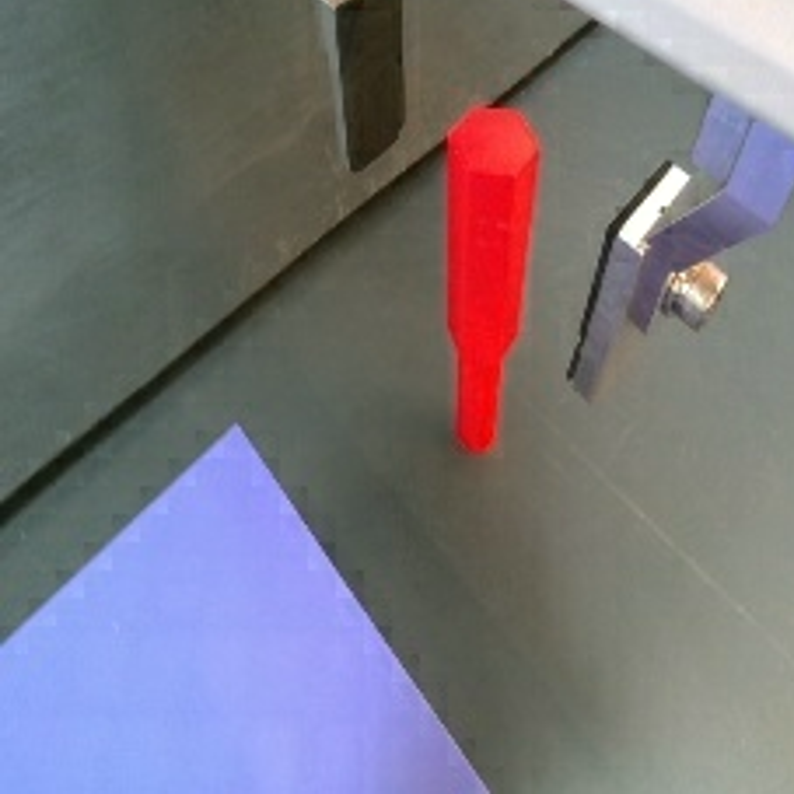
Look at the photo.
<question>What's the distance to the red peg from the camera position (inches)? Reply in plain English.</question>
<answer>The red peg sits about 5.1 inches away.</answer>
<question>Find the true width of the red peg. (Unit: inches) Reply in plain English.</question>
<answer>Around 0.8 inches across.</answer>
